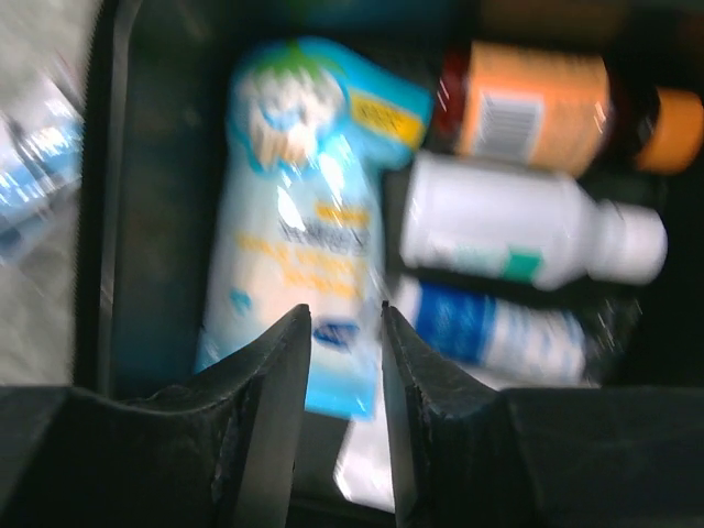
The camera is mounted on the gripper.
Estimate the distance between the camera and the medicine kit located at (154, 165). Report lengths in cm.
~15.9 centimeters
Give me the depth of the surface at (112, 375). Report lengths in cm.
~15.6 centimeters
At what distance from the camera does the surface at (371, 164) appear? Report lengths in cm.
~18.7 centimeters
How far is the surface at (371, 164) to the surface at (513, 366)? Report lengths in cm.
~10.7 centimeters
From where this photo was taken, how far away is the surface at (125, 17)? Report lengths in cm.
~13.2 centimeters
